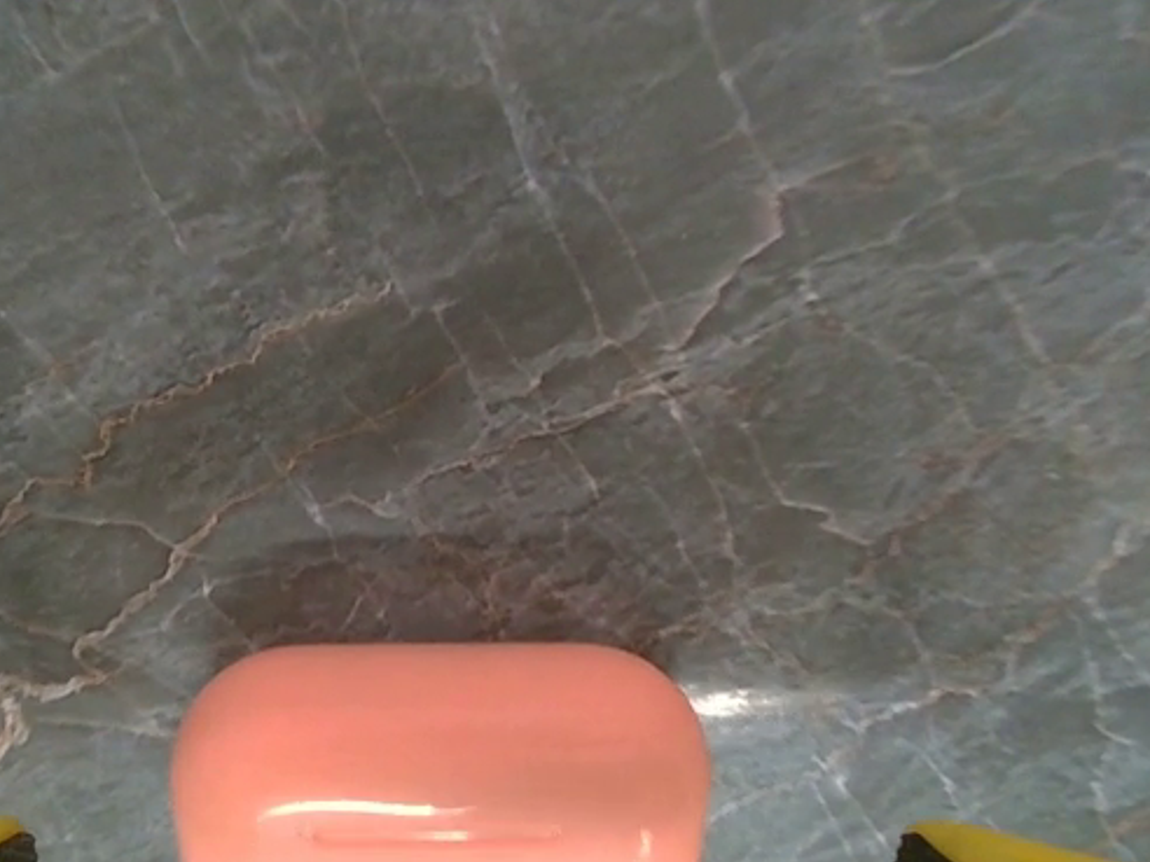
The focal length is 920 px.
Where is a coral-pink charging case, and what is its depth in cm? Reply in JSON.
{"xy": [426, 828], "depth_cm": 9.4}
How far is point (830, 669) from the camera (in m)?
0.112
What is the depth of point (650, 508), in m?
0.106
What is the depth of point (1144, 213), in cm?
9.6
